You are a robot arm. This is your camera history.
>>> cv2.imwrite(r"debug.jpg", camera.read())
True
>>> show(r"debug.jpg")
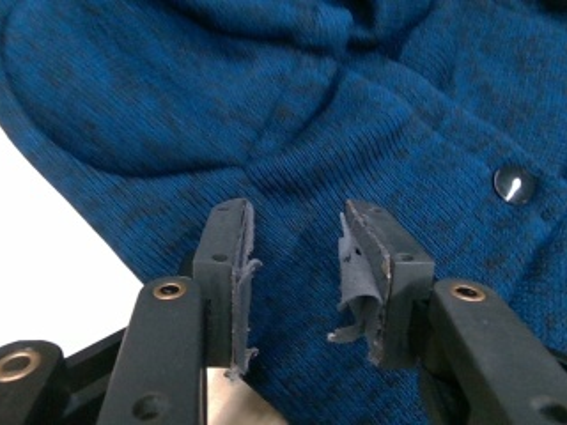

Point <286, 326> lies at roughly 9 centimeters from the camera.
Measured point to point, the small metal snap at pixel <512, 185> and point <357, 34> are 6 centimeters apart.
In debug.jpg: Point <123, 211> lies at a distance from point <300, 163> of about 5 centimeters.
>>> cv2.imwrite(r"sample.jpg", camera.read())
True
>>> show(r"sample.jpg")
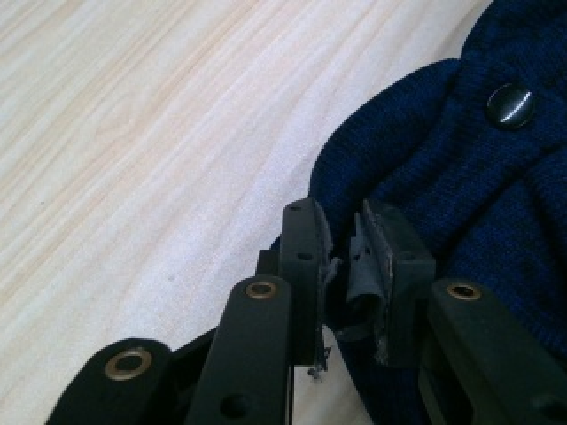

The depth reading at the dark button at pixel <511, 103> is 9 centimeters.
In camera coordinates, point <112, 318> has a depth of 14 centimeters.
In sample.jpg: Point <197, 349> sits 7 centimeters from the camera.
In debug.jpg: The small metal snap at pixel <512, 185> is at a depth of 10 centimeters.
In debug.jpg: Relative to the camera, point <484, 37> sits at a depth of 14 centimeters.
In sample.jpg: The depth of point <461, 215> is 9 centimeters.
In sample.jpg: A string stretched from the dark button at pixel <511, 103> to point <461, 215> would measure 3 centimeters.
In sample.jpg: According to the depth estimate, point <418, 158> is 10 centimeters from the camera.
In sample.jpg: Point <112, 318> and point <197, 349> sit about 8 centimeters from each other.
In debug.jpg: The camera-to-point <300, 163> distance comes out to 10 centimeters.
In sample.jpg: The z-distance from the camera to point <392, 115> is 10 centimeters.
